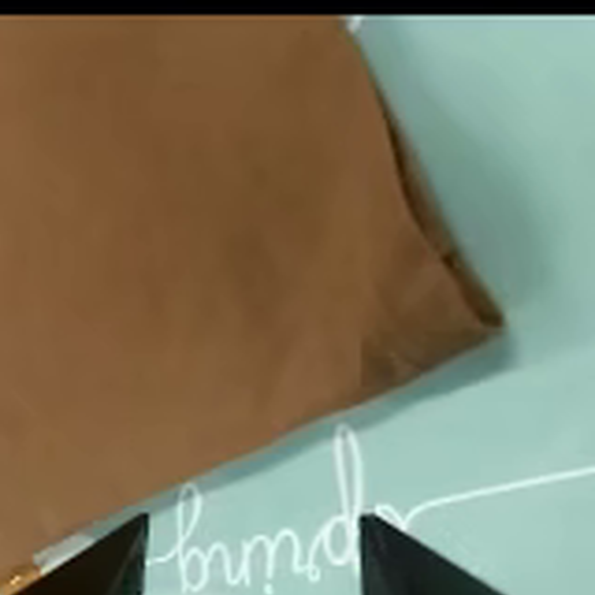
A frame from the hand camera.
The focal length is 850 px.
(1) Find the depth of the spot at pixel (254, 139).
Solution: 22.9 cm
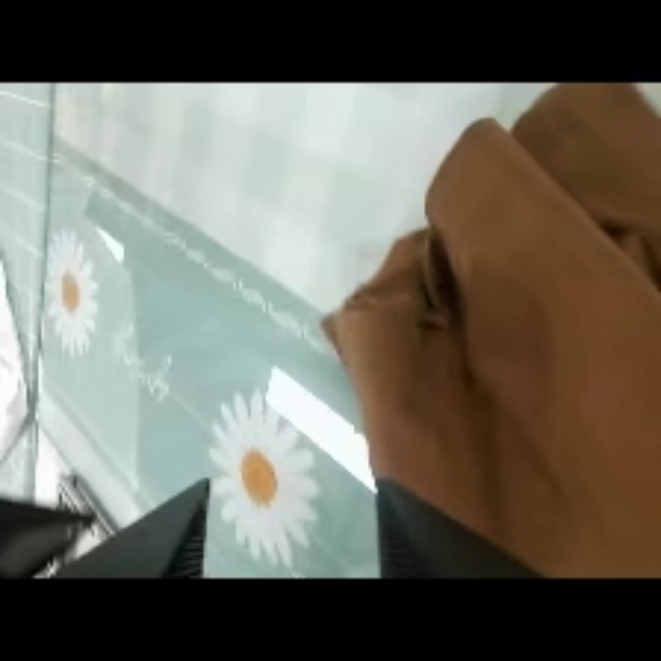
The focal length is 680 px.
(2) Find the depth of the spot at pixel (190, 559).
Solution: 17.1 cm
